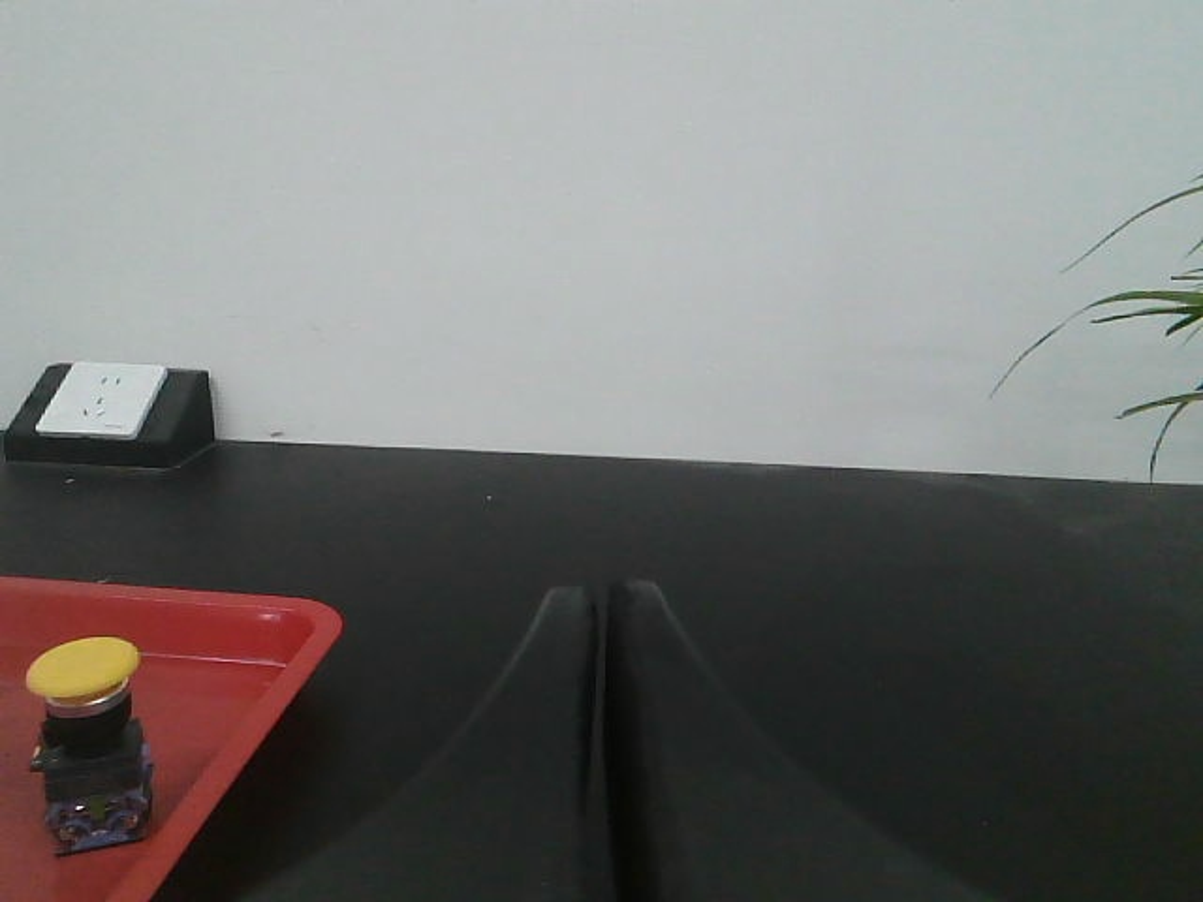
will need to grip the yellow-capped push-button switch, how wide is it
Report lengths in cm. Just the number. 4.0
I'd like to know the distance between the yellow-capped push-button switch at pixel (85, 668) and the red tray at pixel (228, 658). Report lengths in cm. Just the number. 15.0
Compare the depth of the red tray and the yellow-capped push-button switch; which is closer to the camera? yellow-capped push-button switch
